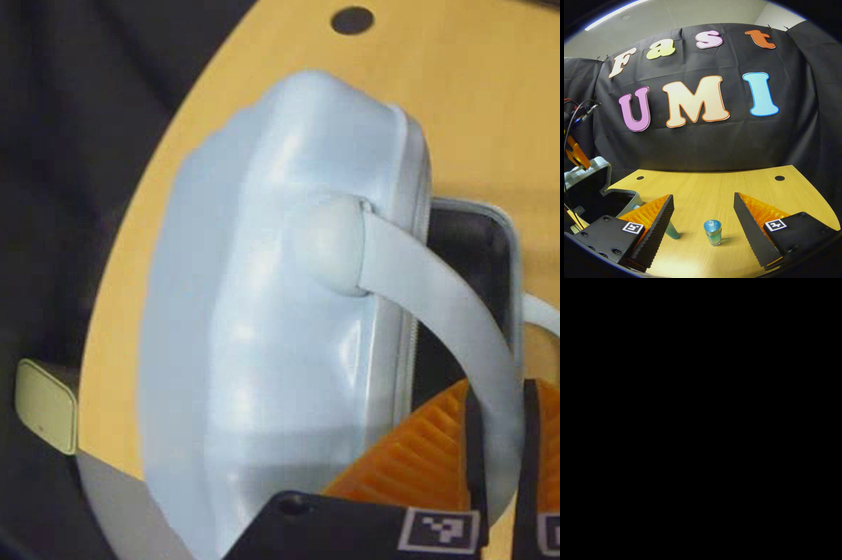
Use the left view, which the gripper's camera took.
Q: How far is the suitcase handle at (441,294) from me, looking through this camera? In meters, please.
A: Close to 0.122m.
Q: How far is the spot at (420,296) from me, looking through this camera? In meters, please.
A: Close to 0.125m.
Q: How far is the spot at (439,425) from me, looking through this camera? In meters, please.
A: Close to 0.118m.
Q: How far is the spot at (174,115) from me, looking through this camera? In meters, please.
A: Close to 0.947m.
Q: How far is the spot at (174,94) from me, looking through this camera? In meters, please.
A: Close to 0.910m.
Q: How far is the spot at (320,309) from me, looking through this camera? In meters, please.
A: Close to 0.152m.
